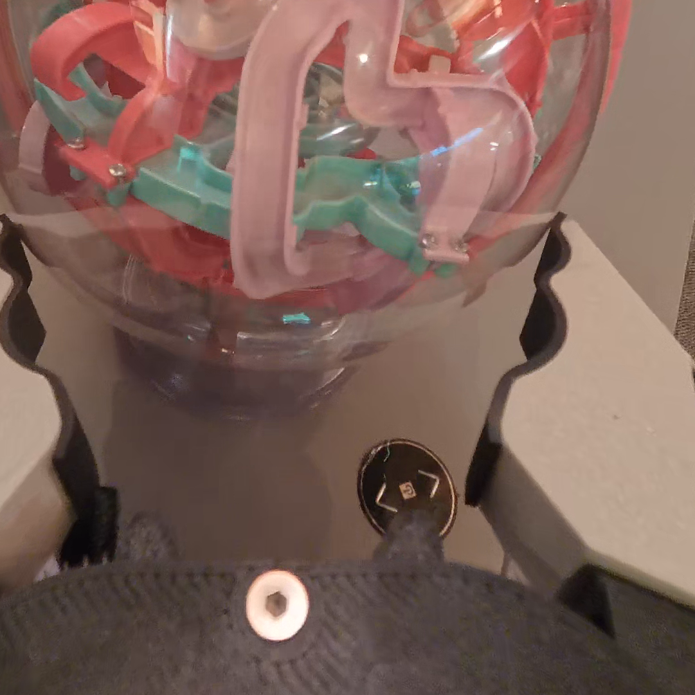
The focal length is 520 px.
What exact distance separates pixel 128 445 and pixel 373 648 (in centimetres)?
15.0

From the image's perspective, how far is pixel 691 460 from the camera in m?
0.078

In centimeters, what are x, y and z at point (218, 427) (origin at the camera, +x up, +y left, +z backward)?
(-2.6, 4.8, -19.1)

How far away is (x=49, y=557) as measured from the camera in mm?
71

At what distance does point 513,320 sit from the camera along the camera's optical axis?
24.2cm

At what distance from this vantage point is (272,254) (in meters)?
0.081

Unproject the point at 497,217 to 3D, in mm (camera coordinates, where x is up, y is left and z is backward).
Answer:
(25, -26, -95)

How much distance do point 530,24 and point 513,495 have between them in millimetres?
74

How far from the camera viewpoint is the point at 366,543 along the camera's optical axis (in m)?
0.189

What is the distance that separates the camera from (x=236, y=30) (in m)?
0.068

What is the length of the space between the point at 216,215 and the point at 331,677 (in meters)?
0.059

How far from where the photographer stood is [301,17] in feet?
0.219

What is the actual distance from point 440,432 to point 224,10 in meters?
0.172

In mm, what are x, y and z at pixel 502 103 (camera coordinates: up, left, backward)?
(42, -26, -84)

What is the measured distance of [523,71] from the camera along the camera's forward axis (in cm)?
8.5

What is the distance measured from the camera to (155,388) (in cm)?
19.1
